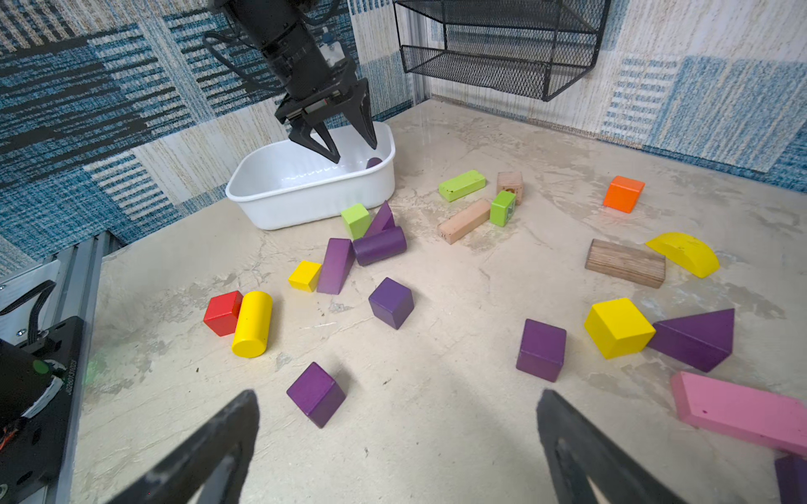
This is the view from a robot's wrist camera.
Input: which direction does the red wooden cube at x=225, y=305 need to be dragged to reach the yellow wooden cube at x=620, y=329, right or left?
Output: Right
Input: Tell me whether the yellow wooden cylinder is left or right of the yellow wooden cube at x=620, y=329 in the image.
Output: Left
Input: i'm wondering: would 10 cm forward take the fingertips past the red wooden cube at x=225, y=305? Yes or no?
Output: No
